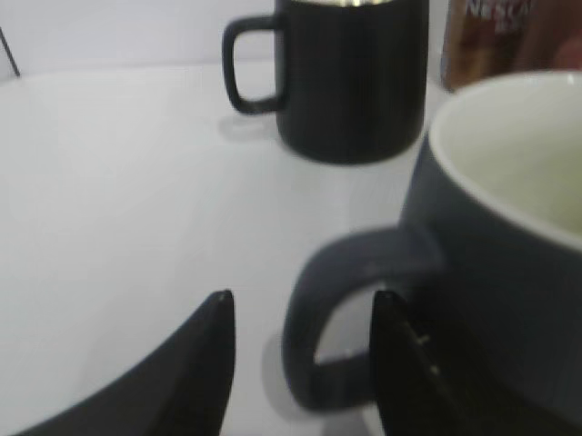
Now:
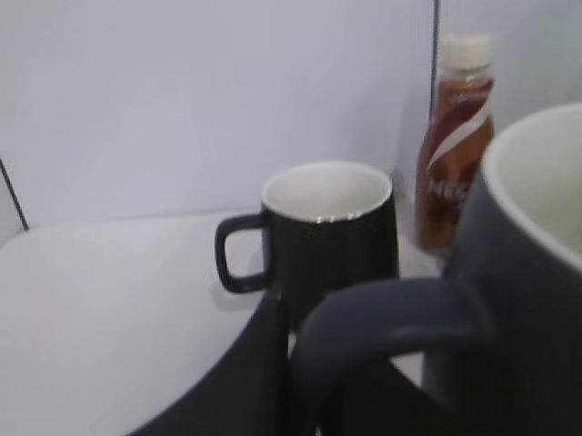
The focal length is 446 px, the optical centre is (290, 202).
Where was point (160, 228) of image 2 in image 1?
[161, 75]
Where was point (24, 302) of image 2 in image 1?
[19, 135]
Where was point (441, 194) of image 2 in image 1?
[478, 12]
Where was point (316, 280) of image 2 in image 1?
[335, 87]
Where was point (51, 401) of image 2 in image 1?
[52, 211]
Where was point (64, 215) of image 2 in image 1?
[57, 61]
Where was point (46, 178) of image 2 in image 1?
[35, 16]
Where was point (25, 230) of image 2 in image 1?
[17, 76]
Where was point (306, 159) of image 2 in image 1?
out of view
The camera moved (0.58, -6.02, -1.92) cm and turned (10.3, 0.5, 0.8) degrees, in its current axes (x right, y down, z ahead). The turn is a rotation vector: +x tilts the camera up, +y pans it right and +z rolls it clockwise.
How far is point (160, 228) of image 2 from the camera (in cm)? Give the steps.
In image 1: (161, 75)
Lens distortion: small
Corrected for the turn = (161, 75) rotated by (-10.3, -0.5, -0.8) degrees = (160, 160)
Disparity in y = 160 - 228 = -68 px
Pixels from centre = 160 - 202 = -42 px
Depth = (focal length · move down - pixels from centre · move ahead) / disparity = (446 · (-6.02) - (-42) · (-1.92)) / (-68) = (-2684.92 - 80.64) / (-68) = -2765.56 / (-68) = 40.7 cm
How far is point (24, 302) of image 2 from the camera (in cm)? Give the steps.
In image 1: (19, 135)
Lens distortion: small
Corrected for the turn = (19, 135) rotated by (-10.3, -0.5, -0.8) degrees = (16, 219)
Disparity in y = 219 - 302 = -83 px
Pixels from centre = 219 - 202 = 17 px
Depth = (focal length · move down - pixels from centre · move ahead) / disparity = (446 · (-6.02) - 17 · (-1.92)) / (-83) = (-2684.92 - (-32.64)) / (-83) = -2652.28 / (-83) = 32.0 cm
